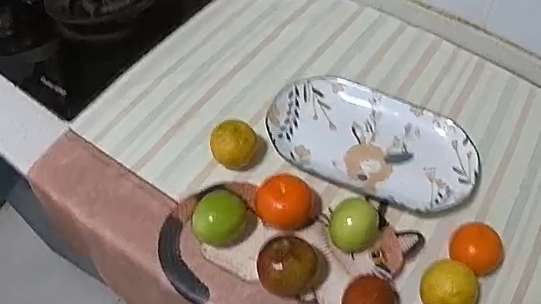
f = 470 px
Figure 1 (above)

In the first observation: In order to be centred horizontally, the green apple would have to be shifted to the left.
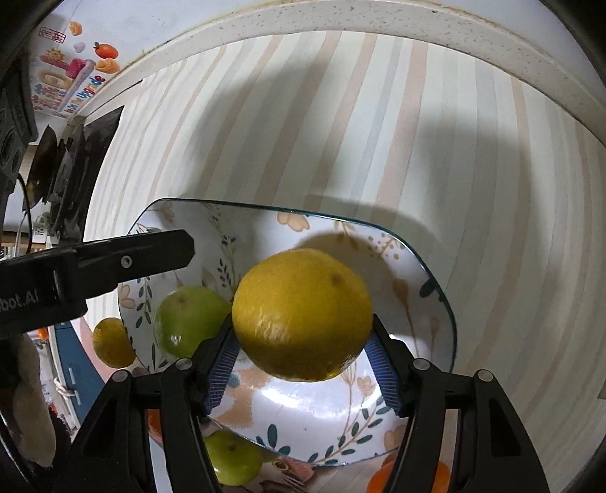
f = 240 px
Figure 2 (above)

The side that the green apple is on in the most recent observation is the left.
